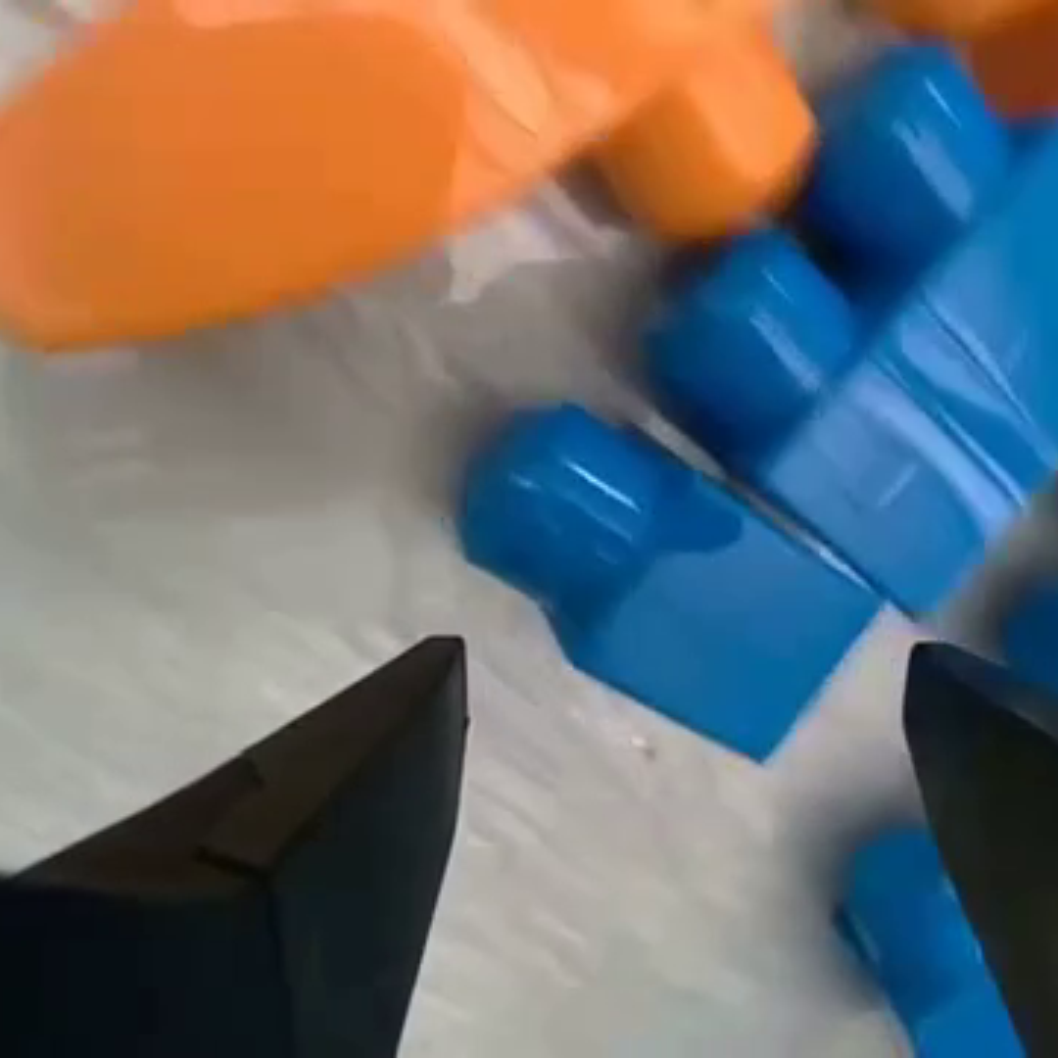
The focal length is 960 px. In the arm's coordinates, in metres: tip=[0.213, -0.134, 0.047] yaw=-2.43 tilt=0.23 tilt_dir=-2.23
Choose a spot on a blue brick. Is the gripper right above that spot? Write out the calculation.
Blue brick: at (668, 592)
Where the gripper would land: (641, 610)
Error right in the image ≈ 0.004 m
Error up in the image ≈ 0.002 m
Image right, in the arm's axes = (cos(yaw), sin(yaw)) = (cos(-2.43), sin(-2.43)) = (-0.757, -0.653)
Image up, in the arm's axes = (-sin(yaw), cos(yaw)) = (0.653, -0.757)
Move = error right × image right + error up × image up = 0.004 × (-0.757, -0.653) + 0.002 × (0.653, -0.757) = (-0.002, -0.004) m
New position = tip + move = (0.213, -0.134) + (-0.002, -0.004) = (0.211, -0.138) m
Distance to move = √((-0.002)² + (-0.004)²) = 0.004 m
Lined up (within 0.02 m)? 0.004 < 0.02, so yes
